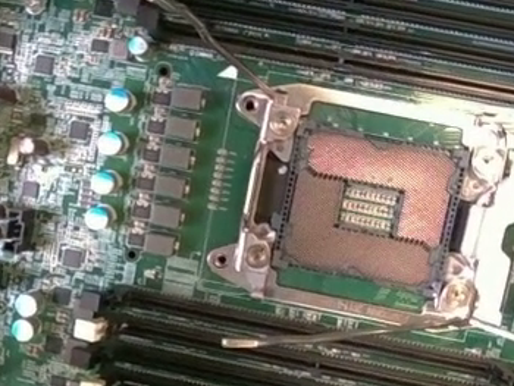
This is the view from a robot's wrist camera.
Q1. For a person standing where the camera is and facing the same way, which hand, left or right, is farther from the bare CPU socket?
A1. left

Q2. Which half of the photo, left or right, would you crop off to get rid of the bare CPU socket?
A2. right

